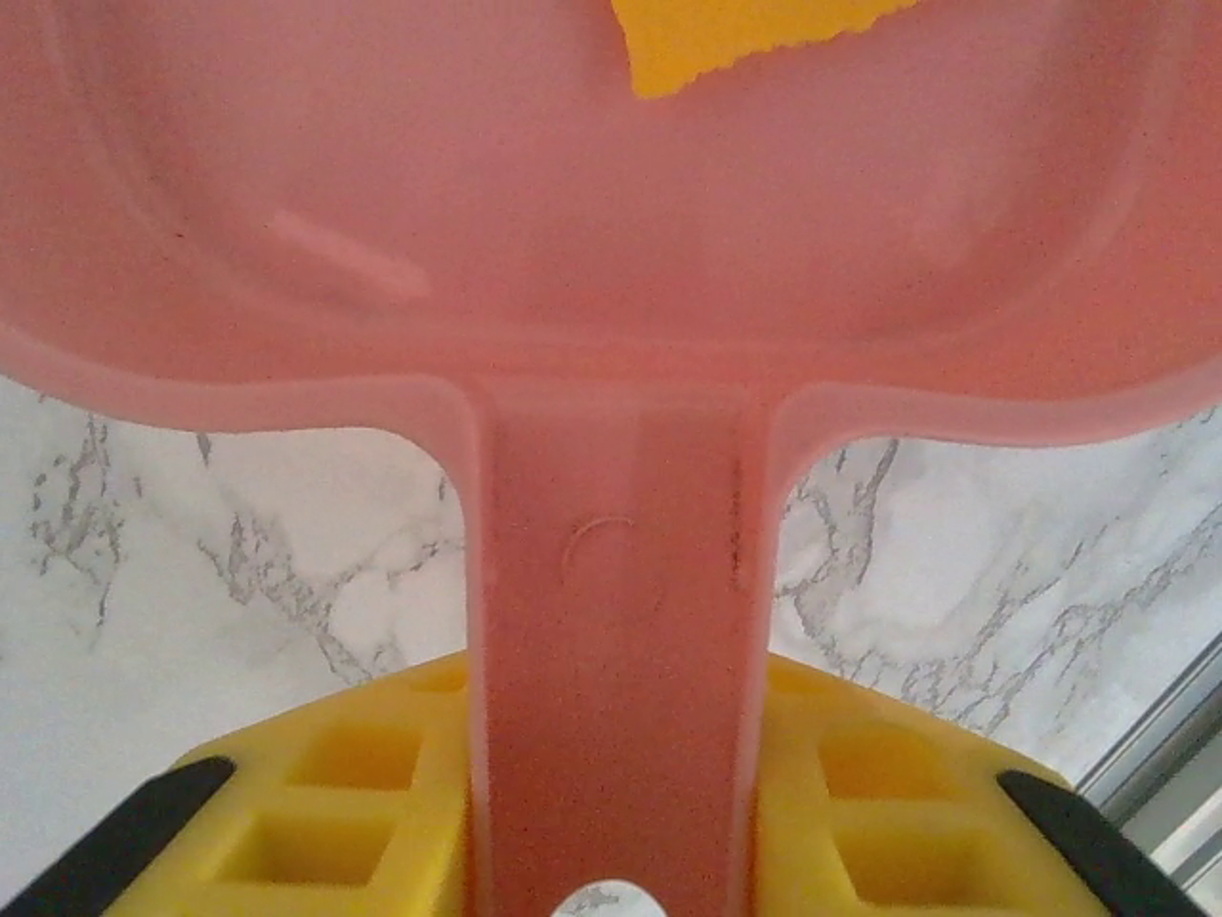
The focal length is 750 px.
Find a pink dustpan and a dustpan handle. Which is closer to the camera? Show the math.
Pink dustpan: pixel (409, 218), depth ≈ 8.8 cm
Dustpan handle: pixel (625, 524), depth ≈ 6.2 cm
Comparison: 6.2 < 8.8
Closer: dustpan handle
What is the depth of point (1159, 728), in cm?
16.6
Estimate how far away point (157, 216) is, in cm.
8.3
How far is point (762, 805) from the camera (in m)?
0.068
